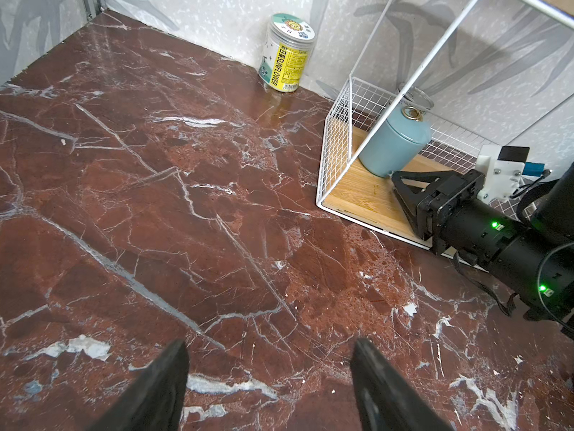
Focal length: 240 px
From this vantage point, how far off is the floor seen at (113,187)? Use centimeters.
25.2cm
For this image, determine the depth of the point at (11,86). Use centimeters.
26.6cm
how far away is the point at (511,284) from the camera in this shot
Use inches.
10.2in
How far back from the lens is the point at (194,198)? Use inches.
11.1in
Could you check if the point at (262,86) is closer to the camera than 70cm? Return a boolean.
true
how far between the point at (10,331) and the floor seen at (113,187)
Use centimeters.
14.1cm
